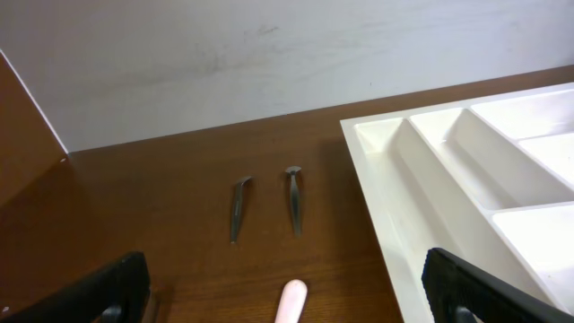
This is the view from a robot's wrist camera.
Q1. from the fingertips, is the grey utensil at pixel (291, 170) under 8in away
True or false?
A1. false

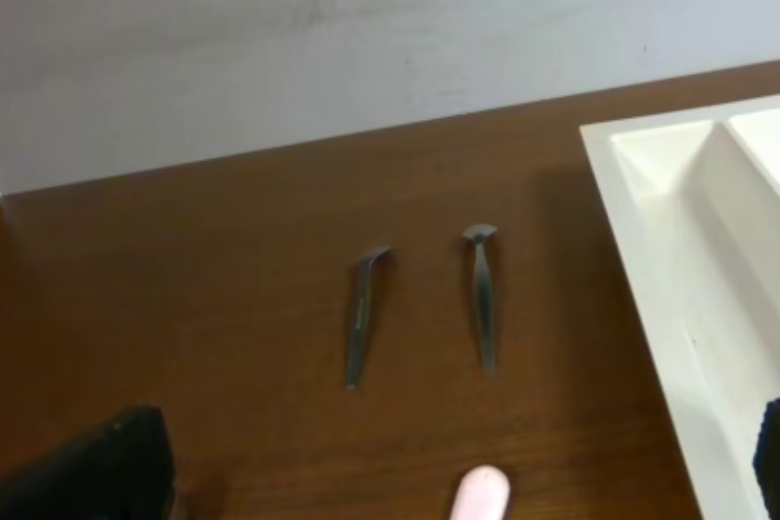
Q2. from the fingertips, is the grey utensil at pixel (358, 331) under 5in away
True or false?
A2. false

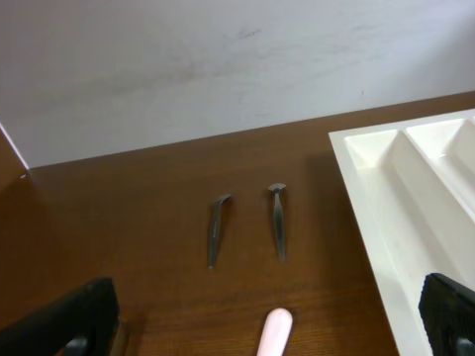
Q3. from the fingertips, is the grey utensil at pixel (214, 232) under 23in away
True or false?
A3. true

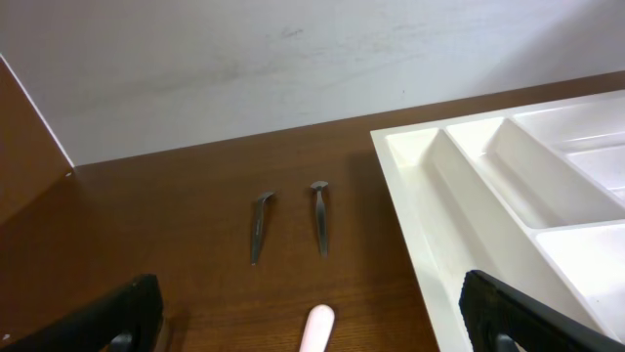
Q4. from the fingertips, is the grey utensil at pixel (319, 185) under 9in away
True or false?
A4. false

